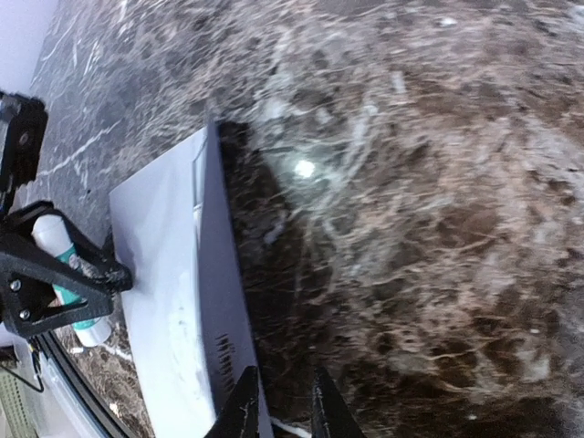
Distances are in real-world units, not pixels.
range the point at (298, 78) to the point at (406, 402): 13 cm
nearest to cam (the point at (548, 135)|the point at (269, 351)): the point at (548, 135)
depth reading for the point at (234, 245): 13 cm
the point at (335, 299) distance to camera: 11 cm
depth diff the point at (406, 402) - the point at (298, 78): -3 cm
